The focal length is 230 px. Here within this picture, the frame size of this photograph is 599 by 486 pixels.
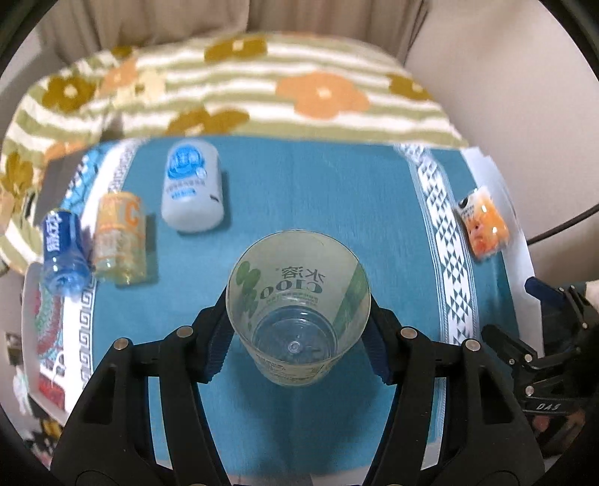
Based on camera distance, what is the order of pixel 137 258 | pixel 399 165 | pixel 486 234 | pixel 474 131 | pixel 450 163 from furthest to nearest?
pixel 474 131
pixel 450 163
pixel 399 165
pixel 486 234
pixel 137 258

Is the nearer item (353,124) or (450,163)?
(450,163)

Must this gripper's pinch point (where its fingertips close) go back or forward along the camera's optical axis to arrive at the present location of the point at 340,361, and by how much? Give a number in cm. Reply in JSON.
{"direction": "forward", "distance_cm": 5.6}

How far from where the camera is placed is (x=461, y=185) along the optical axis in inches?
11.61

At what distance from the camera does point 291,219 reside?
0.24 meters

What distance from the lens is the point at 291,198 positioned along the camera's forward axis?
0.25 meters

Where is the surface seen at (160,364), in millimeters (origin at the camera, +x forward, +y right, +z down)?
(54, -43, 42)

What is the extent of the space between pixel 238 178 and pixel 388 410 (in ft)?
0.99

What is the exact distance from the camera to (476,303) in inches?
8.62

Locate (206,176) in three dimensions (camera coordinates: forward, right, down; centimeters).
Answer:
(19.0, -8.2, -4.7)

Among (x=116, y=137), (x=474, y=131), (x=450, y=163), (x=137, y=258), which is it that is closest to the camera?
(x=137, y=258)

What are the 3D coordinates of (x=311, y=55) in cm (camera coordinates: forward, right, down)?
(71.4, 5.2, -68.2)

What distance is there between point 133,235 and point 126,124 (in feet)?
2.05

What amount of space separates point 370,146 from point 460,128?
2.617 ft

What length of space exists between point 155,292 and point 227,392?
0.391 feet

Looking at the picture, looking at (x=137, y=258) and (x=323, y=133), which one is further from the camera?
(x=323, y=133)

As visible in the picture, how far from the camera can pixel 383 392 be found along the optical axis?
0.17 metres

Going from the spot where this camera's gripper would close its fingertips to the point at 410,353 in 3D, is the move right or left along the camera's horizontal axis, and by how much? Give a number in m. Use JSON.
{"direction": "right", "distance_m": 0.038}

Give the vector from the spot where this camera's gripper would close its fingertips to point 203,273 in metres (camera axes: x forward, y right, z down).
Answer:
(0.077, -0.092, 0.008)

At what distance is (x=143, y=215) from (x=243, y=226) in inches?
4.29

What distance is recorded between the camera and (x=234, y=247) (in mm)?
222

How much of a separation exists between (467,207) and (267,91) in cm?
62.0

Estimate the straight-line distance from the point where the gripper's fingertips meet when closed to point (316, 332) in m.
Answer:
0.04

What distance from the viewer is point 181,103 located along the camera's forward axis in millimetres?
577

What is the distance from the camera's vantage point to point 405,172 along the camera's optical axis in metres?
0.29

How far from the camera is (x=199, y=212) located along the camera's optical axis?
7.46 inches
